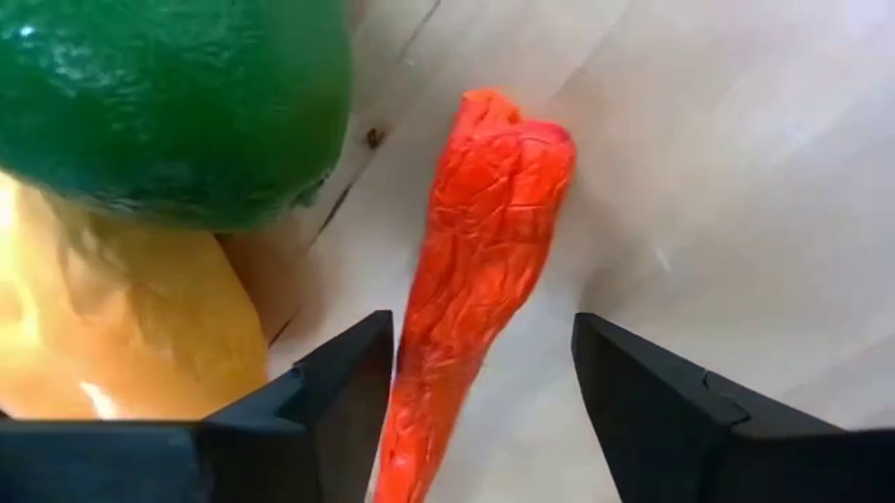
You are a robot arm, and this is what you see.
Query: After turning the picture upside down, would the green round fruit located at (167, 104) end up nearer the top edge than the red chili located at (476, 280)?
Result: no
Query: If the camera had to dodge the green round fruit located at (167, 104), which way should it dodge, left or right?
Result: right
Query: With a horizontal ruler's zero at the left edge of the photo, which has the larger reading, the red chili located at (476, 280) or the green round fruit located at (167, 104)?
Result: the red chili
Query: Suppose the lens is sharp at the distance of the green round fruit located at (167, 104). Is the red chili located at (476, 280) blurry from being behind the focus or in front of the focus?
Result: behind the focus
